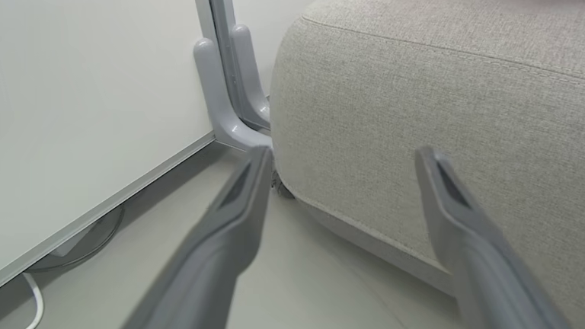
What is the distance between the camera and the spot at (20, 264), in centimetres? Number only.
52.0
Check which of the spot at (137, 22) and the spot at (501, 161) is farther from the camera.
spot at (137, 22)
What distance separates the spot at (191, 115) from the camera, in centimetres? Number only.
64.6
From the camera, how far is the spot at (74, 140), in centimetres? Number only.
51.6
